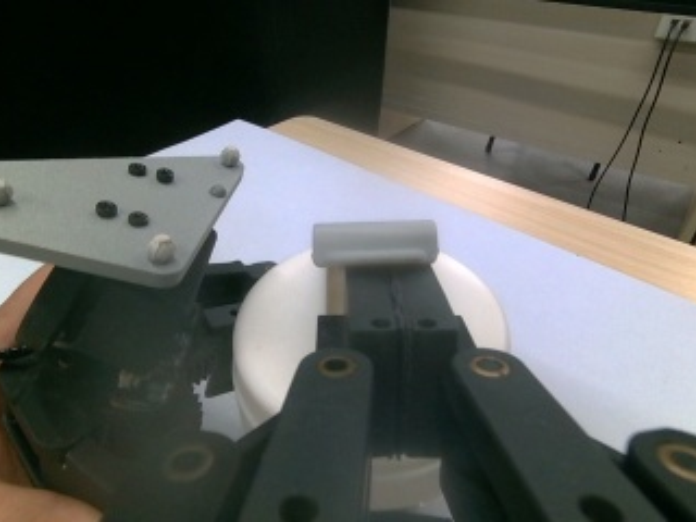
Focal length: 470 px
Q: Which one is more in the foreground, point (153, 377) or point (33, 218)?
A: Point (33, 218).
Q: In terms of distance from the camera, does point (331, 57) exceed point (292, 357)?
A: Yes.
Q: Which one's nearer, point (336, 177) or point (573, 35)?
A: Point (336, 177).
Q: what depth is point (290, 35) at
I need it in centimetres.
A: ~98.9 centimeters.
Q: Now find how far point (292, 357) is from point (153, 377). I need it in centimetres.
A: ~3.9 centimeters.
